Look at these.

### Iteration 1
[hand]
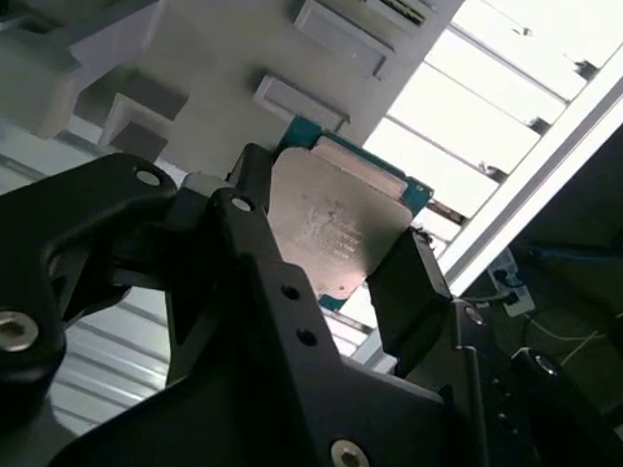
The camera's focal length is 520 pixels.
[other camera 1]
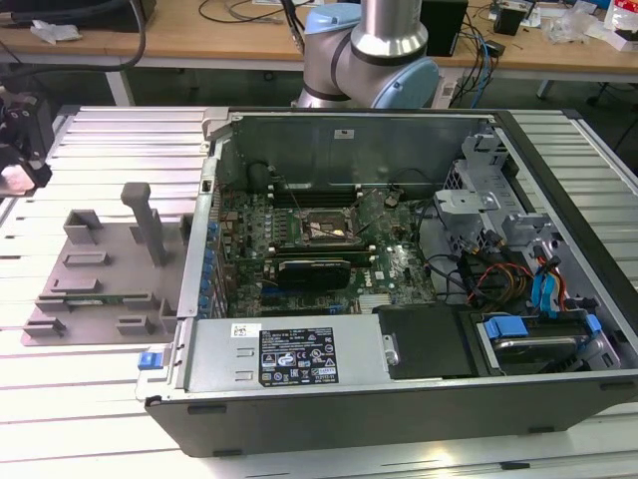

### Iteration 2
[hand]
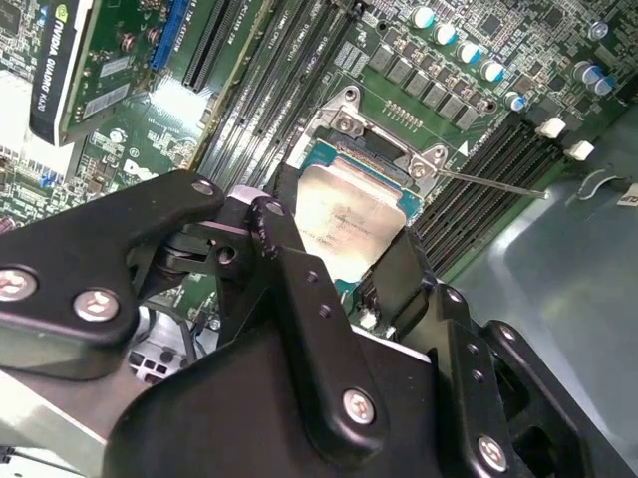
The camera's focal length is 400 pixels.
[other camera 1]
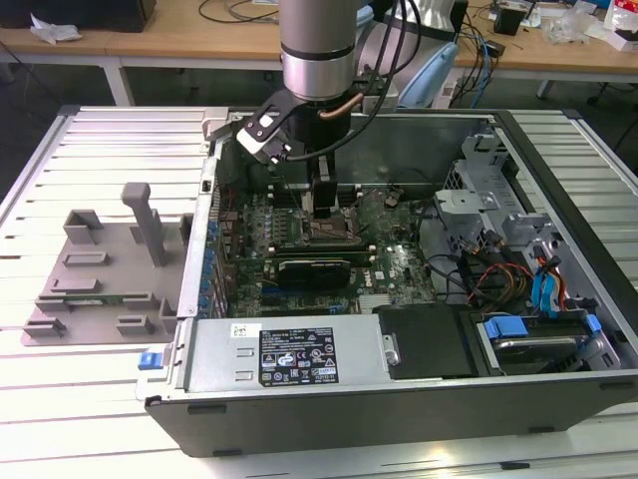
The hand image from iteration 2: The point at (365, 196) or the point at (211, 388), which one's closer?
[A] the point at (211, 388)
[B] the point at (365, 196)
A
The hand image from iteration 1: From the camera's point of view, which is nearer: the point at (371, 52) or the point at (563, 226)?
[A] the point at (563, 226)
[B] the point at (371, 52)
B
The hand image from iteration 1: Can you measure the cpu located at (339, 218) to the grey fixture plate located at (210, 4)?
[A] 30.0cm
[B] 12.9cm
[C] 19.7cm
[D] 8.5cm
C
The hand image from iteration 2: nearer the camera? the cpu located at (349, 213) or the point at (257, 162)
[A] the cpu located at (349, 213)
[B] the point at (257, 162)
A
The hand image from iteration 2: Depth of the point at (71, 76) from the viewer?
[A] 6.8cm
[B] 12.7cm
B
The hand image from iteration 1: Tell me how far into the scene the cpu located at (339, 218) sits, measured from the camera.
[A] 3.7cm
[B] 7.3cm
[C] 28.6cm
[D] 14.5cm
D
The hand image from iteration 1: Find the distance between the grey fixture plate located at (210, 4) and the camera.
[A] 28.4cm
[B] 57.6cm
A
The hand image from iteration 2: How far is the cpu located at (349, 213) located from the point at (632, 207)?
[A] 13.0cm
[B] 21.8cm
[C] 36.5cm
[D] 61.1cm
A
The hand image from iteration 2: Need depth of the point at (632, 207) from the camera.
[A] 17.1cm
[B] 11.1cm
A
